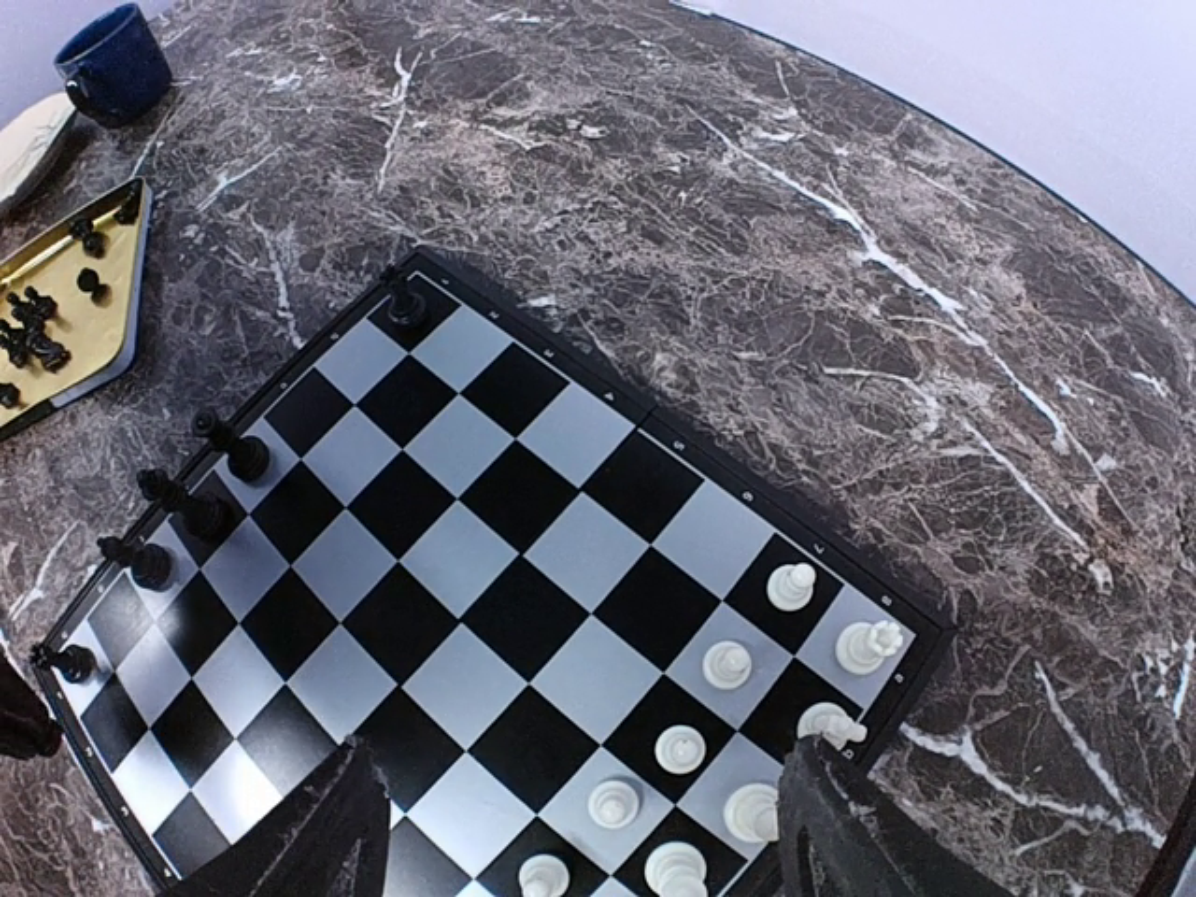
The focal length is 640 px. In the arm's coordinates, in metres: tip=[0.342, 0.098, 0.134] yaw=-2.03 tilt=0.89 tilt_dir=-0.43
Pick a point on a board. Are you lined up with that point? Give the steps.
Board: at (488, 559)
Going straight down, the gripper lands at: (601, 755)
Offset right in the picture ≈ -0.039 m
Offset up in the picture ≈ 0.068 m
Picture right, in the arm's axes = (cos(yaw), sin(yaw)) = (cos(-2.03), sin(-2.03)) = (-0.443, -0.896)
Picture up, in the arm's axes = (-sin(yaw), cos(yaw)) = (0.896, -0.443)
Move = offset right × picture right + offset up × picture up = -0.039 × (-0.443, -0.896) + 0.068 × (0.896, -0.443) = (0.078, 0.005) m
Target = tip + move = (0.342, 0.098) + (0.078, 0.005) = (0.420, 0.103) m
Length of the move = √(0.078² + 0.005²) = 0.078 m
Lined up (within 0.02 m)? 0.078 ≥ 0.02, so no
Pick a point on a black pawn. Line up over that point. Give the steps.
Black pawn: at (247, 453)
Going straight down, the gripper lands at: (601, 755)
Offset right in the picture ≈ -0.142 m
Offset up in the picture ≈ 0.109 m
Picture right, in the arm's axes = (cos(yaw), sin(yaw)) = (cos(-2.03), sin(-2.03)) = (-0.443, -0.896)
Picture up, in the arm's axes = (-sin(yaw), cos(yaw)) = (0.896, -0.443)
Move = offset right × picture right + offset up × picture up = -0.142 × (-0.443, -0.896) + 0.109 × (0.896, -0.443) = (0.161, 0.079) m
Target = tip + move = (0.342, 0.098) + (0.161, 0.079) = (0.503, 0.177) m
Length of the move = √(0.161² + 0.079²) = 0.179 m
Lined up before moving (within 0.02 m)? 0.179 ≥ 0.02, so no
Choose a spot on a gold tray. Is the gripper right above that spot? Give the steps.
Gold tray: at (98, 331)
Going straight down, the gripper lands at: (601, 755)
Offset right in the picture ≈ -0.302 m
Offset up in the picture ≈ 0.208 m
Picture right, in the arm's axes = (cos(yaw), sin(yaw)) = (cos(-2.03), sin(-2.03)) = (-0.443, -0.896)
Picture up, in the arm's axes = (-sin(yaw), cos(yaw)) = (0.896, -0.443)
Move = offset right × picture right + offset up × picture up = -0.302 × (-0.443, -0.896) + 0.208 × (0.896, -0.443) = (0.320, 0.178) m
Target = tip + move = (0.342, 0.098) + (0.320, 0.178) = (0.662, 0.276) m
Length of the move = √(0.320² + 0.178²) = 0.366 m
Lined up (within 0.02 m)? 0.366 ≥ 0.02, so no
